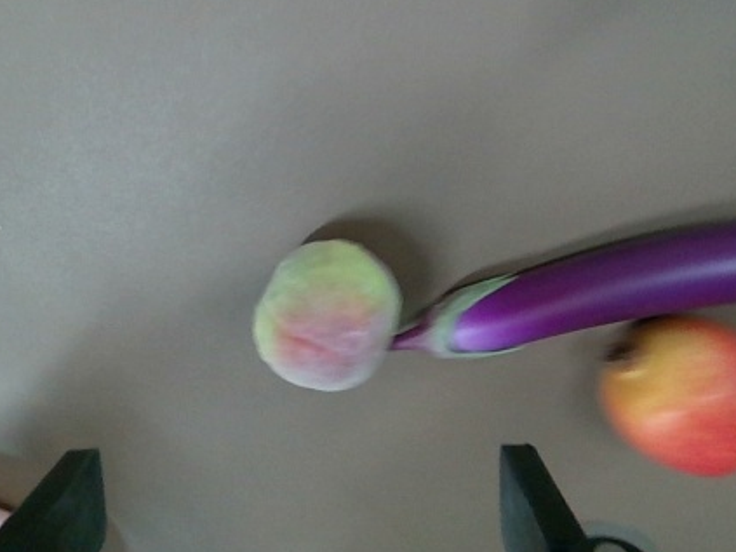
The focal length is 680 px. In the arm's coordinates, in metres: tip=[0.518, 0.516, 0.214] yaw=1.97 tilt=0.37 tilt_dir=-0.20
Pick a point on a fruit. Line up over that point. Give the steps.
Fruit: pixel (688, 389)
Going straight down, the gripper lands at: (410, 161)
Gap right in the image ≈ 0.141 m
Gap up in the image ≈ -0.083 m
Image right, in the arm's axes = (cos(yaw), sin(yaw)) = (cos(1.97), sin(1.97)) = (-0.389, 0.921)
Image up, in the arm's axes = (-sin(yaw), cos(yaw)) = (-0.921, -0.389)
Move = gap right × image right + gap up × image up = 0.141 × (-0.389, 0.921) + (-0.083) × (-0.921, -0.389) = (0.022, 0.162) m
Target = tip + move = (0.518, 0.516) + (0.022, 0.162) = (0.540, 0.678) m
Length of the move = √(0.022² + 0.162²) = 0.163 m
Already lined up (within 0.02 m)? 0.163 ≥ 0.02, so no
